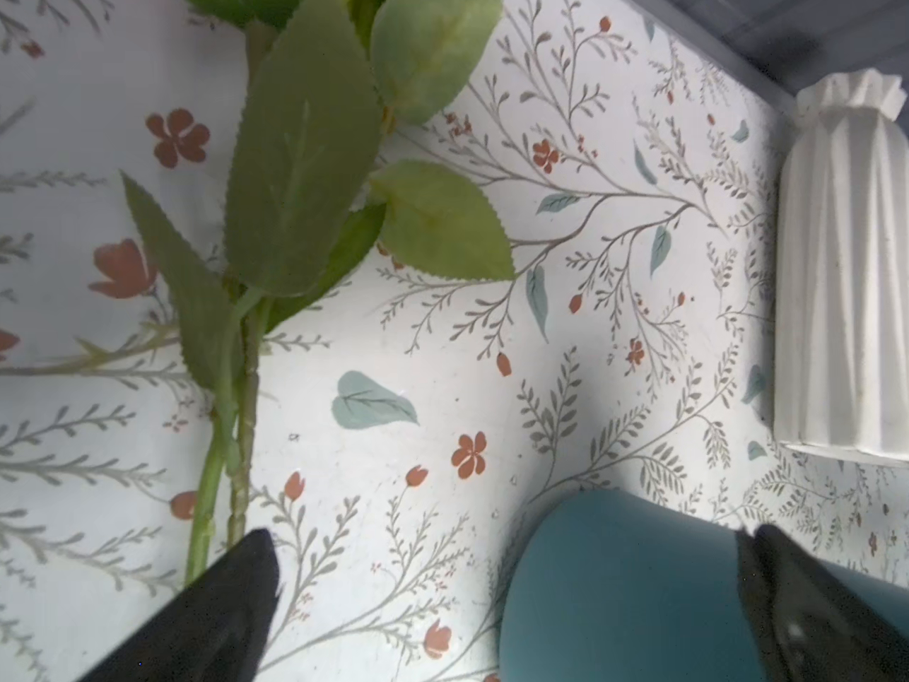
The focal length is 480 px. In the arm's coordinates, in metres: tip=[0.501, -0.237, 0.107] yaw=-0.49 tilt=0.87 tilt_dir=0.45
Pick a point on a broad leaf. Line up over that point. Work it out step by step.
Broad leaf: at (442, 226)
Where the gripper would land: (360, 486)
Offset right in the picture: about 0.010 m
Offset up in the picture: about 0.079 m
Picture right, in the arm's axes = (cos(yaw), sin(yaw)) = (cos(-0.49), sin(-0.49)) = (0.882, -0.471)
Picture up, in the arm's axes = (-sin(yaw), cos(yaw)) = (0.471, 0.882)
Move = offset right * picture right + offset up * picture up = 0.010 * (0.882, -0.471) + 0.079 * (0.471, 0.882) = (0.046, 0.065) m
Goal = tip + move = (0.501, -0.237) + (0.046, 0.065) = (0.547, -0.172) m
Length of the move = sqrt(0.046^2 + 0.065^2) = 0.080 m
Lined up before the move (within 0.02 m)? 0.080 >= 0.02, so no
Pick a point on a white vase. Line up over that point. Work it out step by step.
White vase: at (857, 403)
Where the gripper would land: (360, 486)
Offset right in the picture: about 0.258 m
Offset up in the picture: about 0.021 m
Picture right, in the arm's axes = (cos(yaw), sin(yaw)) = (cos(-0.49), sin(-0.49)) = (0.882, -0.471)
Picture up, in the arm's axes = (-sin(yaw), cos(yaw)) = (0.471, 0.882)
Move = offset right * picture right + offset up * picture up = 0.258 * (0.882, -0.471) + 0.021 * (0.471, 0.882) = (0.237, -0.103) m
Goal = tip + move = (0.501, -0.237) + (0.237, -0.103) = (0.738, -0.340) m
Length of the move = sqrt(0.237^2 + (-0.103)^2) = 0.258 m
Lined up before the move (within 0.02 m)? 0.258 >= 0.02, so no
